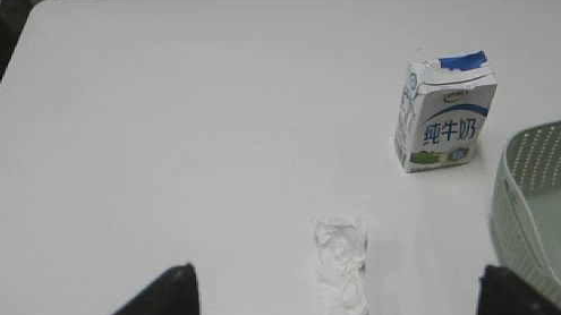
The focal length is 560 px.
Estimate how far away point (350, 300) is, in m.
0.409
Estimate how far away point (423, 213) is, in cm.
47.5
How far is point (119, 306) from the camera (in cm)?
42.3
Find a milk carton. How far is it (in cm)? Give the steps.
Location: (447, 96)
Edge pixels: (398, 119), (490, 105)
Size in the image = √((490 − 398)² + (119 − 105)²) = 93 px
Real size ≈ 7.6 cm
Depth = focal length × real size ÷ size in the image = 560 × 7.6 ÷ 93 = 45.8 cm
